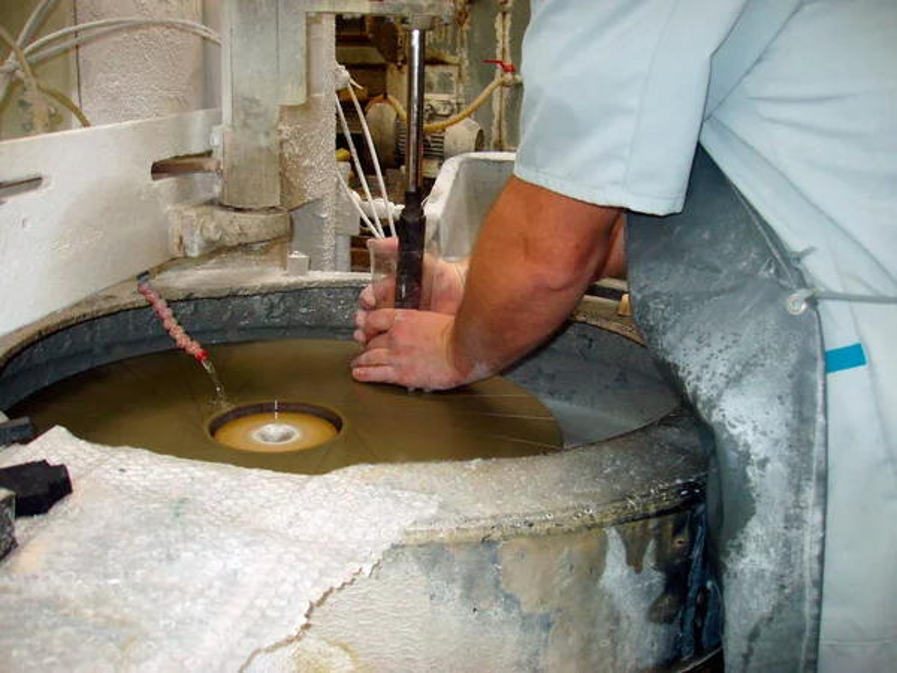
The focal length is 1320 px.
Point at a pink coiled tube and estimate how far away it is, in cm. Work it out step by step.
Position in the image: (171, 320)
Edge pixels: (138, 278), (202, 361)
Apparent size = √((202 − 138)² + (361 − 278)²) = 105 px
Real size ≈ 12.4 cm
Depth = focal length × real size / apparent size = 1320 × 12.4 / 105 = 155.9 cm
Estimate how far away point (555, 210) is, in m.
1.18
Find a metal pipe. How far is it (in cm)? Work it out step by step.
Position in the image: (413, 184)
Edge pixels: (410, 307), (416, 26)
Apparent size = √((416 − 410)² + (307 − 26)²) = 281 px
Real size ≈ 32.5 cm
Depth = focal length × real size / apparent size = 1320 × 32.5 / 281 = 152.7 cm
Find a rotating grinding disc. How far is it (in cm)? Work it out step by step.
Position in the image: (284, 407)
Edge pixels: (20, 403), (558, 429)
Apparent size = √((558 − 20)² + (429 − 403)²) = 539 px
Real size ≈ 61.7 cm
Depth = focal length × real size / apparent size = 1320 × 61.7 / 539 = 151.1 cm
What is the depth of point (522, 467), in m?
1.22
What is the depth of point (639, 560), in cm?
120.3
